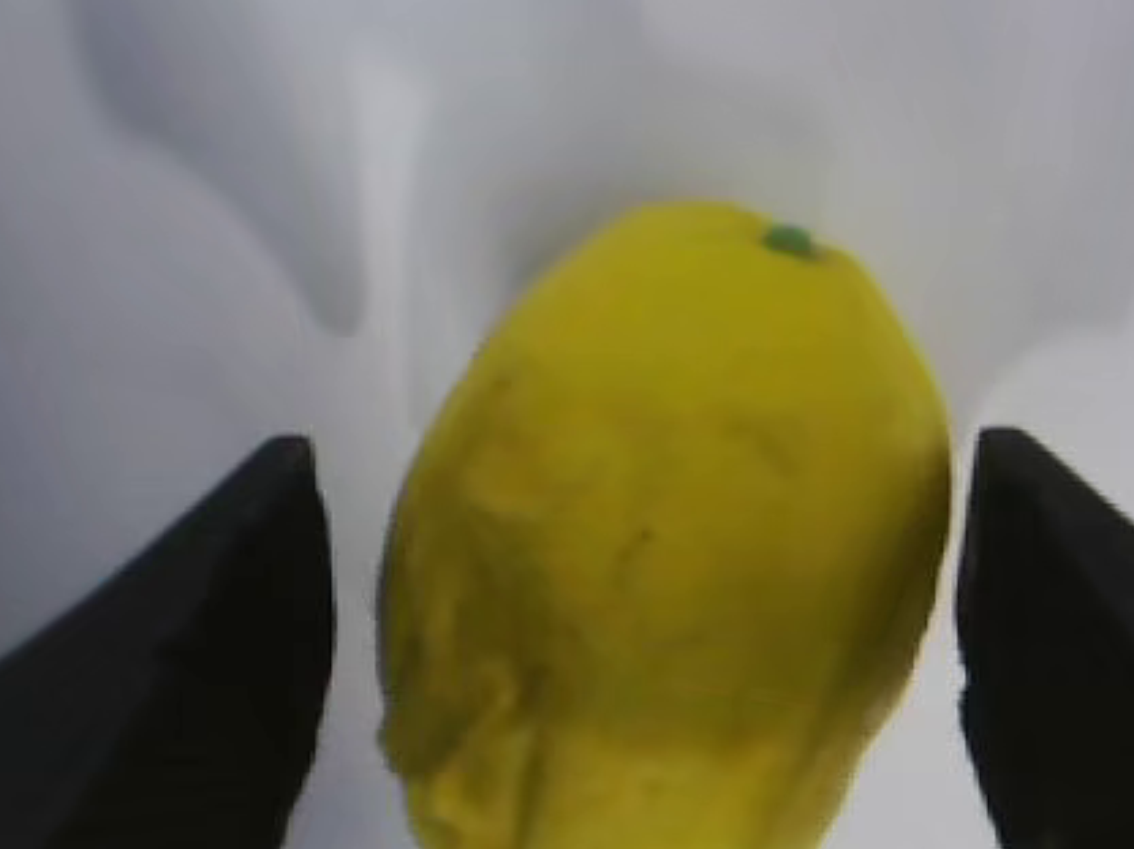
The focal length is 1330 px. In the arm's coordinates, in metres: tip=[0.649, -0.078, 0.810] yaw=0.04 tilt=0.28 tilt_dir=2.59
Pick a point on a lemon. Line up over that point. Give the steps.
Lemon: pixel (670, 567)
Where the gripper would land: (635, 523)
Error right in the picture ≈ 0.007 m
Error up in the picture ≈ 0.009 m, after correcting for the viewing angle (in raw pixels, the point is below the landing spot)
Picture right, in the arm's axes = (cos(yaw), sin(yaw)) = (cos(0.04), sin(0.04)) = (0.999, 0.040)
Picture up, in the arm's axes = (-sin(yaw), cos(yaw)) = (-0.040, 0.999)
Move = error right × picture right + error up × picture up = 0.007 × (0.999, 0.040) + 0.009 × (-0.040, 0.999) = (0.007, 0.009) m
Target = tip + move = (0.649, -0.078) + (0.007, 0.009) = (0.656, -0.069) m
Distance to move = √(0.007² + 0.009²) = 0.011 m
Lined up before moving (within 0.02 m)? 0.011 < 0.02, so yes
